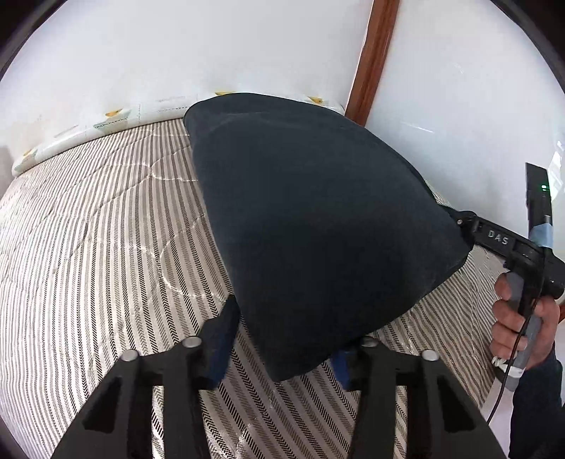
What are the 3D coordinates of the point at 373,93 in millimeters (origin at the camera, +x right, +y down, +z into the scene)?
(290, -466, 499)

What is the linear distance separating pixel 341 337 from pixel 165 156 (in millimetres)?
296

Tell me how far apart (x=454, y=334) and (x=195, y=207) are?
0.934 ft

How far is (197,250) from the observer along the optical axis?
0.541 ft

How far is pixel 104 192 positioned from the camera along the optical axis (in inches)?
7.49

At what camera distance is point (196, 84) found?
0.350m

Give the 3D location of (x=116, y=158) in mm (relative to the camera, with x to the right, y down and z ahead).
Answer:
(-246, -131, 240)

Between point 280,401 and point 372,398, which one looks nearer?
point 372,398

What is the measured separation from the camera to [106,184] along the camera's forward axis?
7.89 inches

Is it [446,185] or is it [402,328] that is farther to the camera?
[446,185]

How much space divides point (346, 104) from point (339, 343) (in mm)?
711

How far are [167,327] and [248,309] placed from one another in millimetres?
70

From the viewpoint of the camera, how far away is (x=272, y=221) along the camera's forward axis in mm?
102

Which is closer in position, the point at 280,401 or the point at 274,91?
the point at 280,401

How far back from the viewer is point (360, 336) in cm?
8.7

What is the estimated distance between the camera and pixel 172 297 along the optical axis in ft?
0.444

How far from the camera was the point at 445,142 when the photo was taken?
39.0 cm
